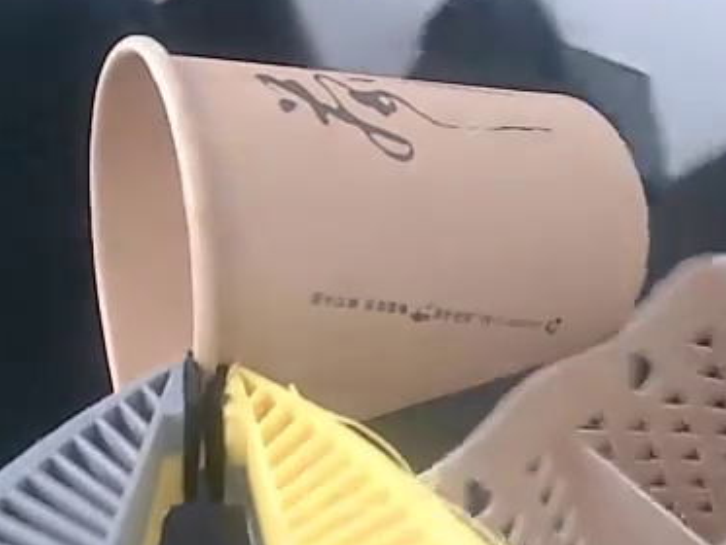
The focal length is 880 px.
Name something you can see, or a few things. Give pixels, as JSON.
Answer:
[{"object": "tan paper cup", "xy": [368, 226]}]

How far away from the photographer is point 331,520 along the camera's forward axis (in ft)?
0.314

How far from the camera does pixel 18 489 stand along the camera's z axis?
0.310 feet

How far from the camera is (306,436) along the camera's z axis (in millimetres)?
112

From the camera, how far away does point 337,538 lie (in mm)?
93

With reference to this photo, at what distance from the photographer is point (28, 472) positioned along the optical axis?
3.81 inches
